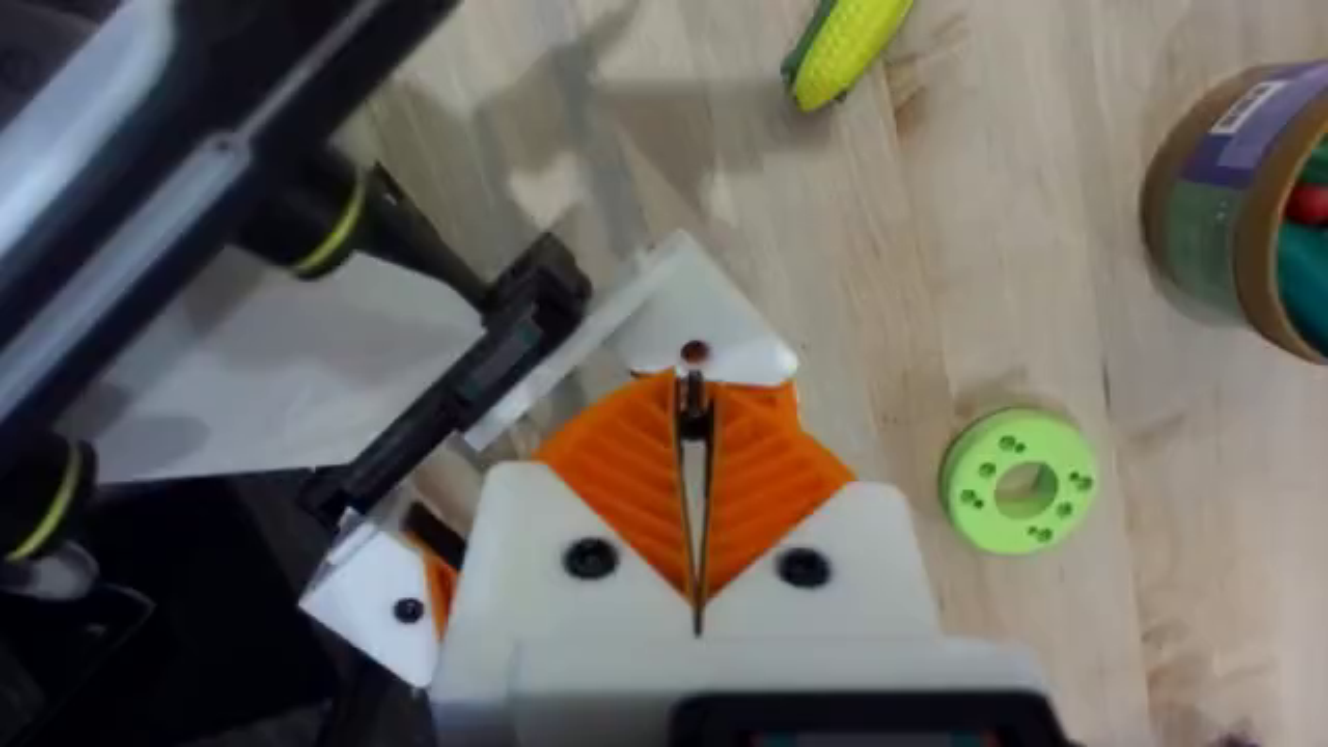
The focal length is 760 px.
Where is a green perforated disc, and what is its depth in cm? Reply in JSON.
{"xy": [1021, 465], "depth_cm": 45.6}
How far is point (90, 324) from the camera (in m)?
0.111
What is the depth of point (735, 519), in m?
0.121
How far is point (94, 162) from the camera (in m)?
0.103
